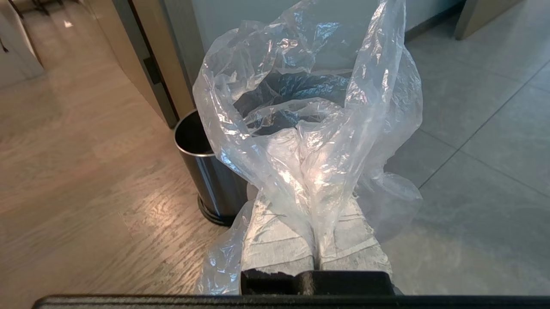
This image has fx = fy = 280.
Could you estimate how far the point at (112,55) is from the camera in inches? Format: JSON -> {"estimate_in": 68.1}
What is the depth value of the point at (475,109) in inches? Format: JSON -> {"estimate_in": 46.0}
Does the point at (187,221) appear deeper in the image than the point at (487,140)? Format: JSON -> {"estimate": false}
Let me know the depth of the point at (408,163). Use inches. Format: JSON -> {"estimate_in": 38.7}
